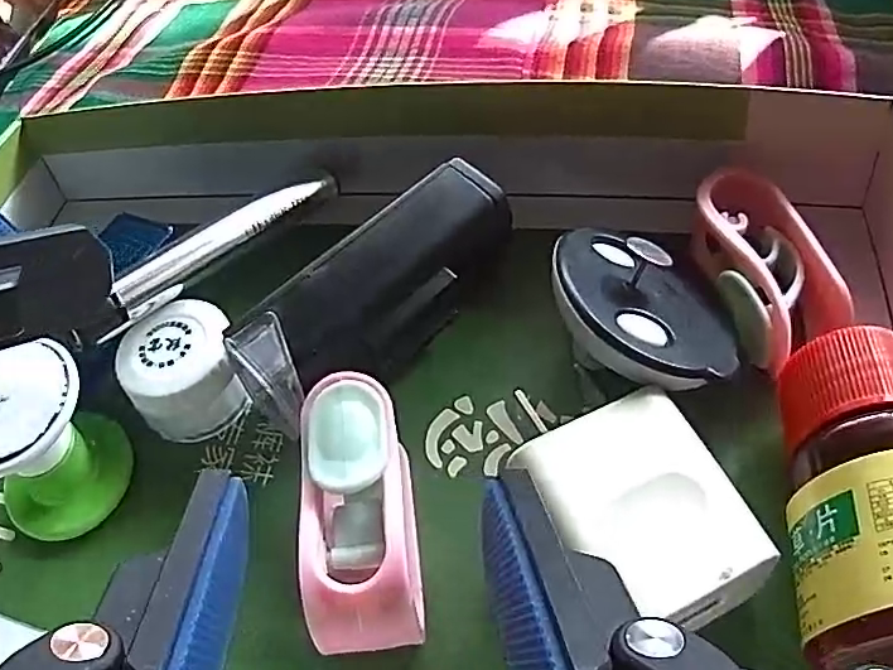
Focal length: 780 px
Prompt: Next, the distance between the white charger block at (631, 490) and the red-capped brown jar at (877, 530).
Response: 1.6 inches

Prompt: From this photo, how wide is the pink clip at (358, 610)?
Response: 0.8 inches

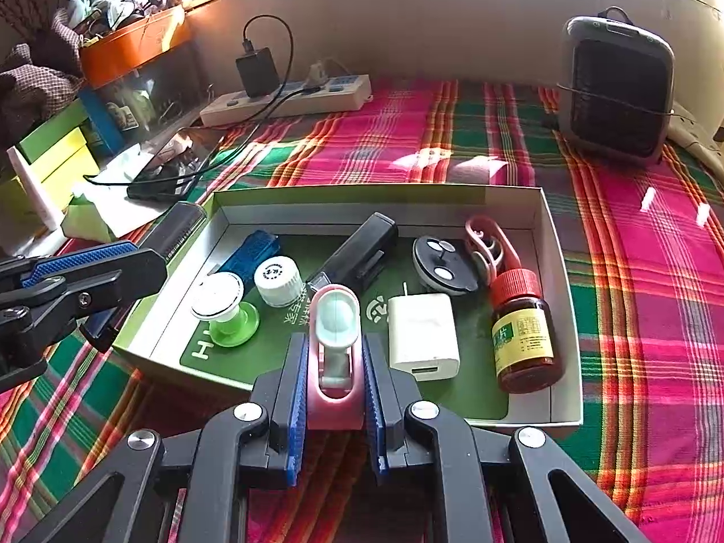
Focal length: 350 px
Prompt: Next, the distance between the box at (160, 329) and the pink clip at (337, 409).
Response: 6.5 inches

